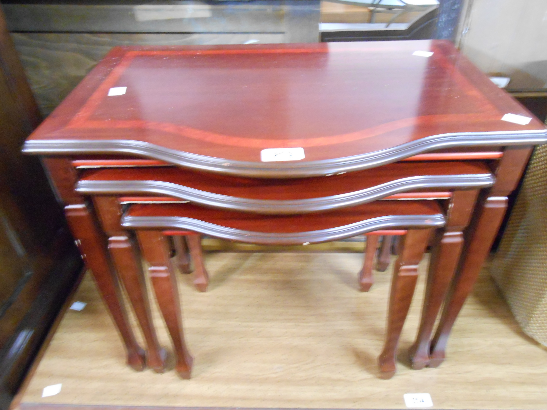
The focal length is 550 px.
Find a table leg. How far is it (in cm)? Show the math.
Location: (442, 270)
Endpoints: (414, 368), (465, 191)
Span in pixels = √((465 - 414)² + (368 - 191)²) = 184 px
Actual span ≈ 36.0 cm
Distance from the camera = focal length × actual span / span in pixels = 550 × 36.0 / 184 = 107.6 cm
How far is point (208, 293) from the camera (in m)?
1.553
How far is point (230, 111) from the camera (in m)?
0.989
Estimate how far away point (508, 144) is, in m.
0.904
